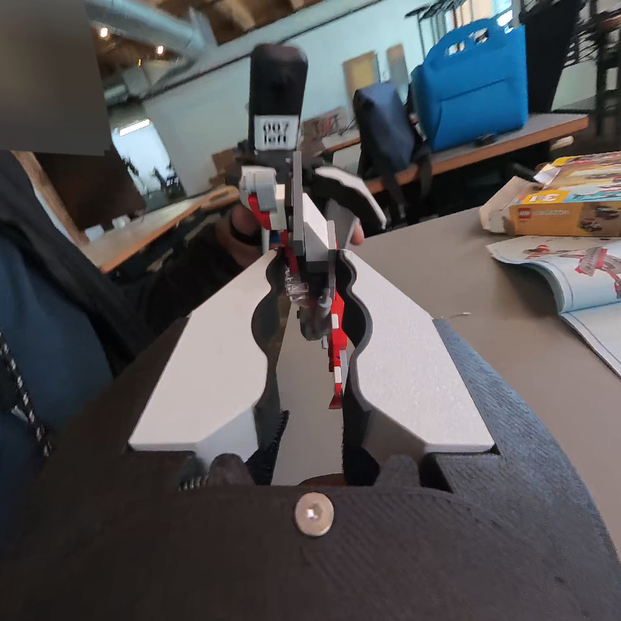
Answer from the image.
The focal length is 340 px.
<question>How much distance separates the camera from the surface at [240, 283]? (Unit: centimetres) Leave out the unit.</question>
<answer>11.0</answer>
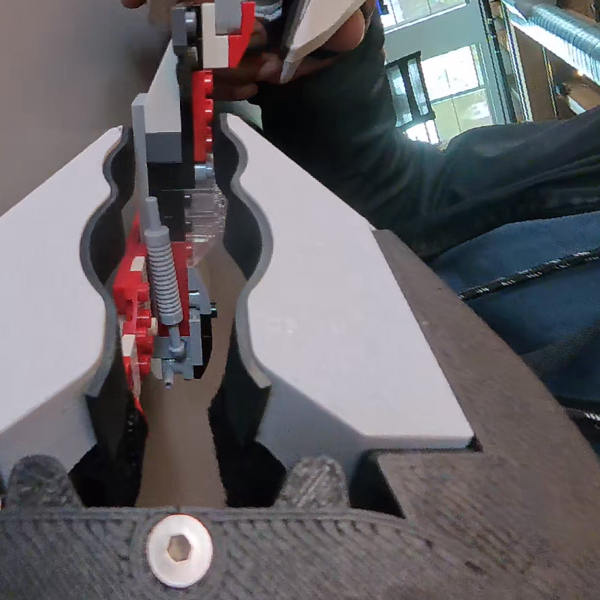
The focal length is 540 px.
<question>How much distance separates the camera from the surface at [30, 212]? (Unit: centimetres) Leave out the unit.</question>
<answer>9.0</answer>
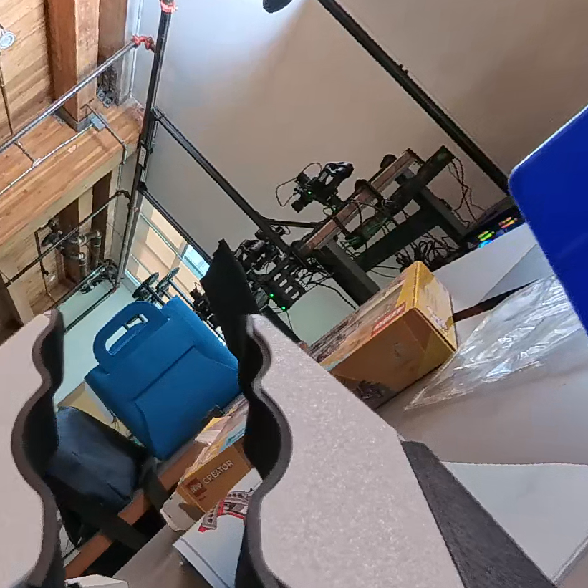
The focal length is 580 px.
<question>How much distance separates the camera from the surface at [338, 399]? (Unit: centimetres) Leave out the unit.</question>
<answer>10.7</answer>
